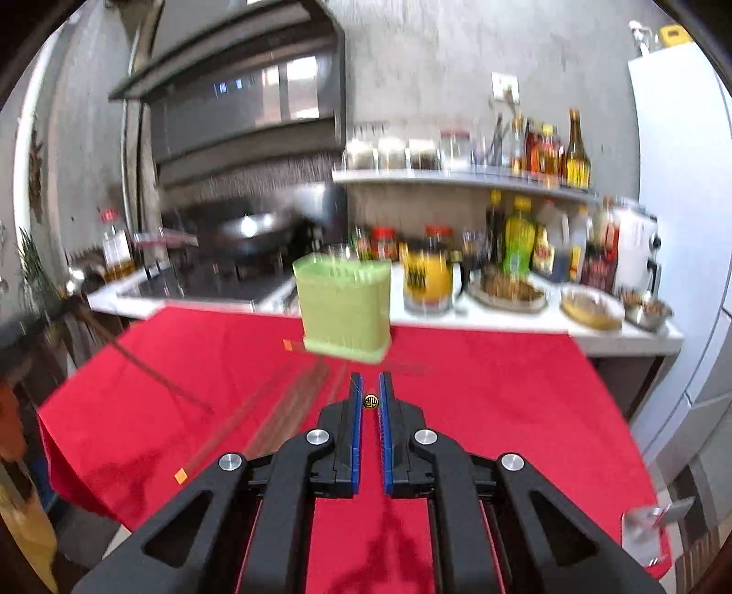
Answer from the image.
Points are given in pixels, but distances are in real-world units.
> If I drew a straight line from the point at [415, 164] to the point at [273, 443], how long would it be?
In the real scene, the point at [415, 164] and the point at [273, 443] are separated by 73.1 cm, point to point.
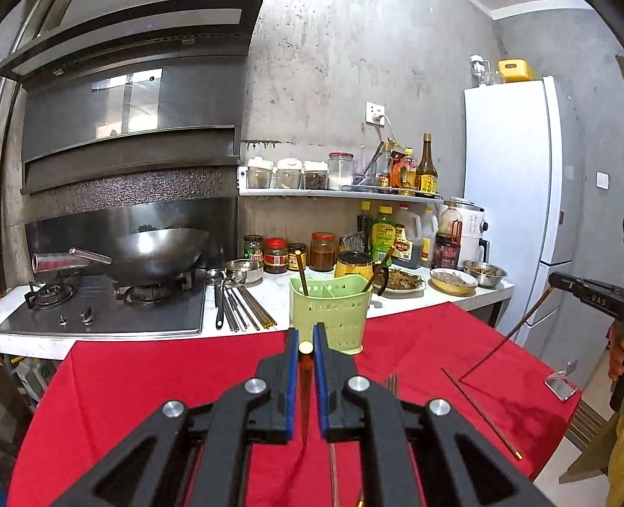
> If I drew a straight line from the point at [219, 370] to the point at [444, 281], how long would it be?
In the real scene, the point at [219, 370] and the point at [444, 281] are separated by 71.1 cm, point to point.
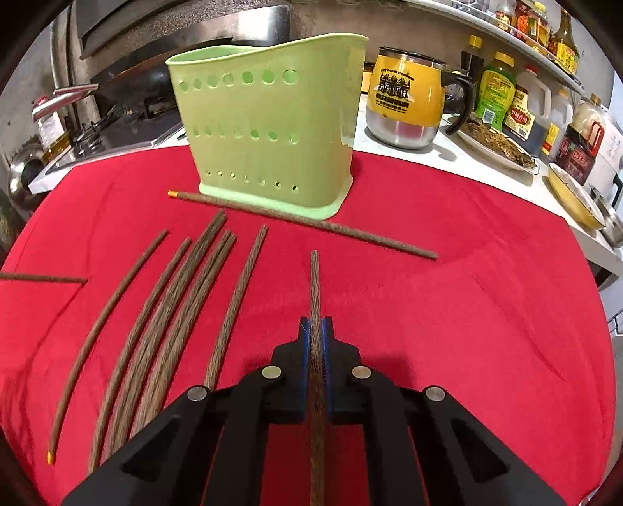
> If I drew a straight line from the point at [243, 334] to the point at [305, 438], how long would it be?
In the real scene, the point at [243, 334] and the point at [305, 438] are separated by 6.7 cm, point to point.
